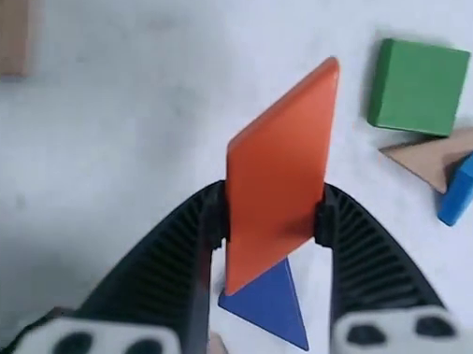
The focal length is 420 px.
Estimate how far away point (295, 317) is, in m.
0.22
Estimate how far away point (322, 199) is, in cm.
12.7
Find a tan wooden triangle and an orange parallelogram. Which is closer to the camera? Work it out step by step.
Tan wooden triangle: pixel (433, 155), depth ≈ 20.6 cm
Orange parallelogram: pixel (278, 171), depth ≈ 12.0 cm
Depths: 12.0 < 20.6
Closer to the camera: orange parallelogram
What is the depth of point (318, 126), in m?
0.11
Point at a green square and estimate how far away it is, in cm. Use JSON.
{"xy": [420, 86], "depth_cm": 19.5}
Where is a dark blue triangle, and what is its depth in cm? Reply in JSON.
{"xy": [266, 297], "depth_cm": 21.9}
